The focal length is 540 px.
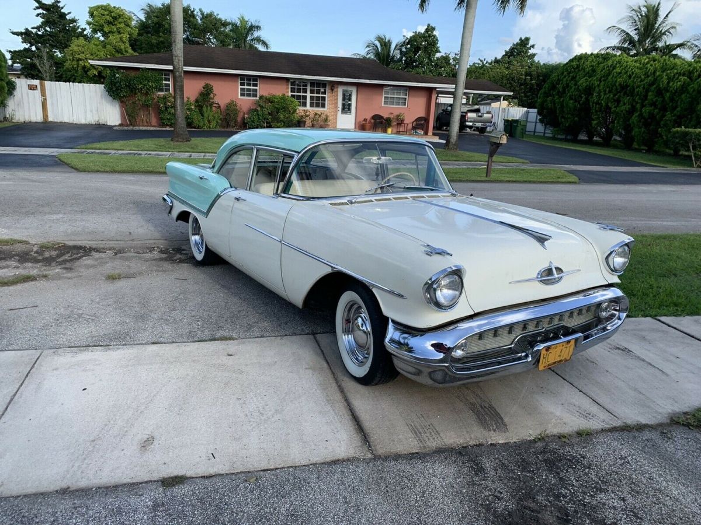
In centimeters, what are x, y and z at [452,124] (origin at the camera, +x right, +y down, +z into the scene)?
(386, -523, 2028)

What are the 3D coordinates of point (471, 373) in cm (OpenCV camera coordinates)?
(65, 59, 286)

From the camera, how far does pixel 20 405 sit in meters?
3.04

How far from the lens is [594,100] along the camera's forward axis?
94.3 feet

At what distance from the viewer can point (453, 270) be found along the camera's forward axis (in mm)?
2760

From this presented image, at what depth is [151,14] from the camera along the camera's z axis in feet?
146

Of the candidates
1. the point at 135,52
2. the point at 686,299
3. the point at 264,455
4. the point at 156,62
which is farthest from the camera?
the point at 135,52

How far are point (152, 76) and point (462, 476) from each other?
25116 mm

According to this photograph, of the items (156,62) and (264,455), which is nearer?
(264,455)

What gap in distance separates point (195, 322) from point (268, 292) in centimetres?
92

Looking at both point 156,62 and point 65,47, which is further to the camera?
point 65,47

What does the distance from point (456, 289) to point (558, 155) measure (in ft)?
74.9

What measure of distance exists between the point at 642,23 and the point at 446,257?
41.1m

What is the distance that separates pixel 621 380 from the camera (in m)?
3.71

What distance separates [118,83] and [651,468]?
25885 millimetres

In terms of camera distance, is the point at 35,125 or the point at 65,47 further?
the point at 65,47

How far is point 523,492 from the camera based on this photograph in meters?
2.58

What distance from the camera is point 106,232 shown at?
6.99 m

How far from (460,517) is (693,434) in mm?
1701

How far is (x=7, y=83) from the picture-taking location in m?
25.2

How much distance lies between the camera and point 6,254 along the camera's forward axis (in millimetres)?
5891

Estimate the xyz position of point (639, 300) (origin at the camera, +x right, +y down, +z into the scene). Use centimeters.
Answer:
(278, 36, 515)

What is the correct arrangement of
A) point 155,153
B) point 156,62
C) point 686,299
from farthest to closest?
1. point 156,62
2. point 155,153
3. point 686,299
